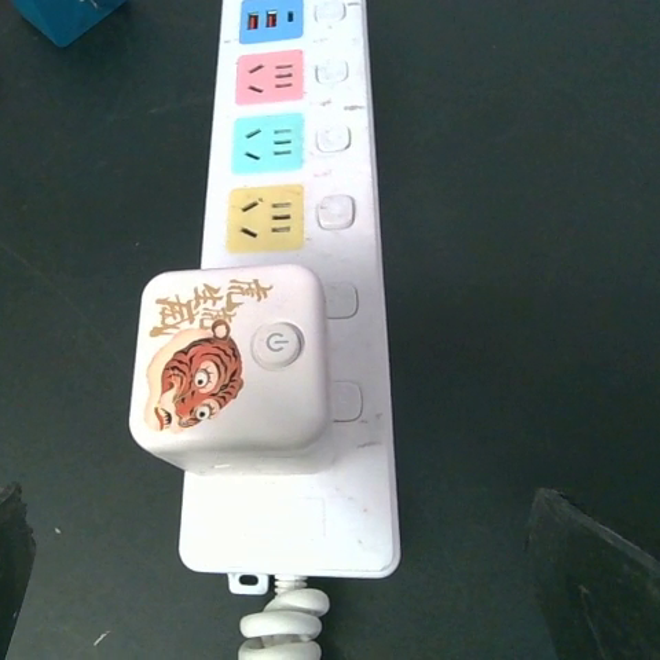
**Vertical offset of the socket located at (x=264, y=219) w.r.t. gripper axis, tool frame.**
up by 1.2 cm

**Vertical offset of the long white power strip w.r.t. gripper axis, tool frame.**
up by 4.5 cm

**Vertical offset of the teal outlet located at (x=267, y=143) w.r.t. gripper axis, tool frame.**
up by 4.1 cm

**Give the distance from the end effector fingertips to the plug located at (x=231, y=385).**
around 5.8 cm

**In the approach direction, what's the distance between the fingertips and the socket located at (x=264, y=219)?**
around 16.4 cm

